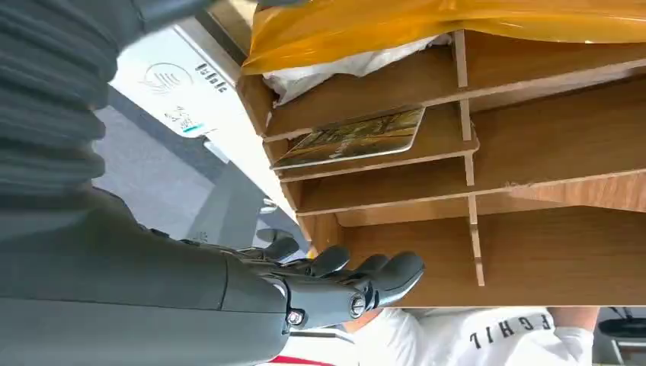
Input: Range to the spot at (x=383, y=109) (centimetres)?
Output: 15.2 centimeters
Input: what depth is the spot at (x=622, y=338) at
Answer in centimetres.
Output: 187.3 centimeters
Input: If you measured from the camera, how much farther would the spot at (x=109, y=184) be than the spot at (x=331, y=40) (centimetres)?
Output: 188.2 centimeters
Input: please estimate depth for the spot at (x=228, y=92)
Answer in centimetres.
Output: 22.4 centimeters
Input: camera to the spot at (x=432, y=177) distance pls
Answer in centimetres.
Output: 17.9 centimeters
